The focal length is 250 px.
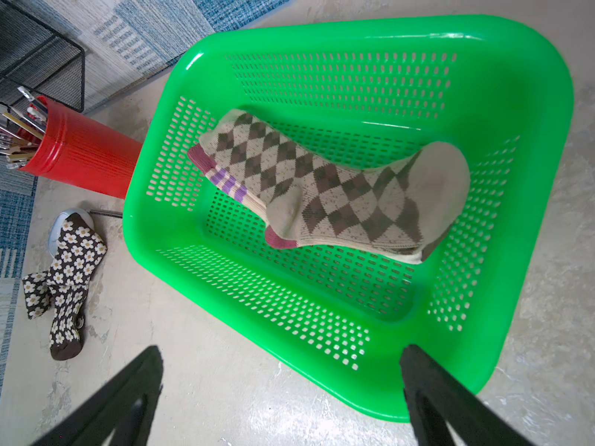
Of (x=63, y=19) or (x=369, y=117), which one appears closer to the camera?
(x=369, y=117)

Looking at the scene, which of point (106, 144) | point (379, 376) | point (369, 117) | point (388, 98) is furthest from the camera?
point (106, 144)

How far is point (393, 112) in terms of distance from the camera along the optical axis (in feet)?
0.895

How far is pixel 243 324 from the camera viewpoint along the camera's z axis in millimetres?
212

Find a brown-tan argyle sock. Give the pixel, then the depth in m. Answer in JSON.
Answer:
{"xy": [346, 193], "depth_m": 0.251}

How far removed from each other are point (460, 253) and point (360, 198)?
0.089m

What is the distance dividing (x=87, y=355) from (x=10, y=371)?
0.297 m

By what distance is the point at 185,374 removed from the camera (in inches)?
13.53

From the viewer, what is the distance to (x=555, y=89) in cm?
16.2

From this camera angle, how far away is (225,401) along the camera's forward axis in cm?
31.4

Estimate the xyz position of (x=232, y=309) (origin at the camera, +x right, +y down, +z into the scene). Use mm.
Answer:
(-58, 72, 221)

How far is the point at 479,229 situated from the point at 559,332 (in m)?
0.116

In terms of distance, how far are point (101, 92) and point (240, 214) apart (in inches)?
20.21

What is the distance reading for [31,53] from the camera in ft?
1.436

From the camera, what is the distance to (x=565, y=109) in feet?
0.518

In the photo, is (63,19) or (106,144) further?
(63,19)

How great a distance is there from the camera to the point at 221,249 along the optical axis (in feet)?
1.136

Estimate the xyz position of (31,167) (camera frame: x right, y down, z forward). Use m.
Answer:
(-0.363, -0.071, 0.316)
